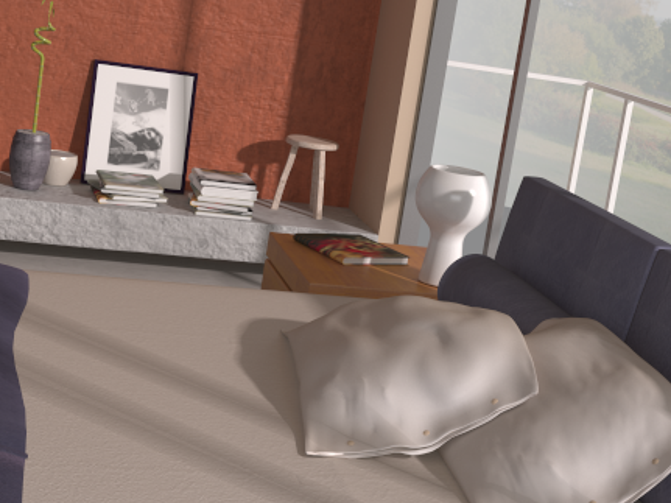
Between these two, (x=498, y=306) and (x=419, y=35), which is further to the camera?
(x=419, y=35)

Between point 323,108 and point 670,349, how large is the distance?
3.95m

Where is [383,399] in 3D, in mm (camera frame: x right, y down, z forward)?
(93, 280, 2646)

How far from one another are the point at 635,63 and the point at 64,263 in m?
17.8

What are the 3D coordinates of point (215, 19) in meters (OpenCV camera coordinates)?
(-0.54, -1.06, 6.35)

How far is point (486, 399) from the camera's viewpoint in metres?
2.60

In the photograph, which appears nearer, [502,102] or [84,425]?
[84,425]

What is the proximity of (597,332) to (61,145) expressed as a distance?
13.2 feet

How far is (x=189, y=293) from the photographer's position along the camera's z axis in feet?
11.6

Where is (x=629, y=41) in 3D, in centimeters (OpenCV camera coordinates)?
(487, -348, 2242)

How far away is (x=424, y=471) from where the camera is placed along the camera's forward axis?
2.54 meters

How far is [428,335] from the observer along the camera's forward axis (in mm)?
2774

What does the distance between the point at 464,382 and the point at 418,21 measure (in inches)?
140

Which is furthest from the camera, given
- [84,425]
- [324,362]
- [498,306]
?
[498,306]

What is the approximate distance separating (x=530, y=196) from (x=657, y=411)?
131cm

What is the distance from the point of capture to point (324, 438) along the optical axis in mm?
2594

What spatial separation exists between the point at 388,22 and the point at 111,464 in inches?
168

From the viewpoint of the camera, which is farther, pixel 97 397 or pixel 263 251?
pixel 263 251

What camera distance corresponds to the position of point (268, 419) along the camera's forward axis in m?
2.70

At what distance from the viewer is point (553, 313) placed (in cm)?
311

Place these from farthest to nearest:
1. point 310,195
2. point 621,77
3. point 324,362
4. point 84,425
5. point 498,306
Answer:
point 621,77 → point 310,195 → point 498,306 → point 324,362 → point 84,425

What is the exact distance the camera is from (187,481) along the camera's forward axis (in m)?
2.35

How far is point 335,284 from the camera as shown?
3872 millimetres
